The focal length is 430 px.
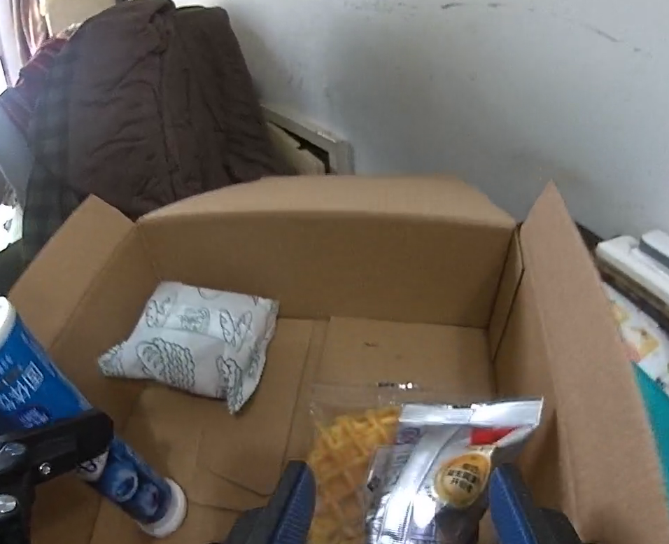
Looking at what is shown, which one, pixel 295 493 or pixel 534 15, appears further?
pixel 534 15

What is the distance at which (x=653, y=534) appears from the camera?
0.068 m

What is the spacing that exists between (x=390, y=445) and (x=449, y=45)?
0.468 m

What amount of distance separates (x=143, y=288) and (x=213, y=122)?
0.507 m

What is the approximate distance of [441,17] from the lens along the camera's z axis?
1.482ft

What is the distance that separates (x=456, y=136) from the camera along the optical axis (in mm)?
517

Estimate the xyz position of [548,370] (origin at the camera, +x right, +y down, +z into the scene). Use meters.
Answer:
(0.084, 0.037, 0.152)

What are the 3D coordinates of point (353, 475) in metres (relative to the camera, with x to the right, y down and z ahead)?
(0.007, 0.088, 0.174)

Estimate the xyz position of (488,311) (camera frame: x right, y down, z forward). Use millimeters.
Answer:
(97, 24, 259)

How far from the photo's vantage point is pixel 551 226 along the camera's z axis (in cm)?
17.8

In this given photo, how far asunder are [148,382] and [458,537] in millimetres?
220

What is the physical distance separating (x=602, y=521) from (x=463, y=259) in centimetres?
16.8

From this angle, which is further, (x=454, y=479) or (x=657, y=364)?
(x=657, y=364)

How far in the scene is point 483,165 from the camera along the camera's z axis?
1.619 ft

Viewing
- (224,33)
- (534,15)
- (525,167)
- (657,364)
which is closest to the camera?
(657,364)

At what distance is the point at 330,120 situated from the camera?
777 mm

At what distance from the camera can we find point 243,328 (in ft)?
0.787

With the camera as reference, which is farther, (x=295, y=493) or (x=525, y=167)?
(x=525, y=167)

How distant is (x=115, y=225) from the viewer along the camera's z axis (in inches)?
9.49

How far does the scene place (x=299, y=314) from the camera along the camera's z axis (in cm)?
28.7

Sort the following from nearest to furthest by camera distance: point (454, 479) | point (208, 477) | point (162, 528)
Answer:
point (454, 479) < point (162, 528) < point (208, 477)

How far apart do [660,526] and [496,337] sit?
177mm

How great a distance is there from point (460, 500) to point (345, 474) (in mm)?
68
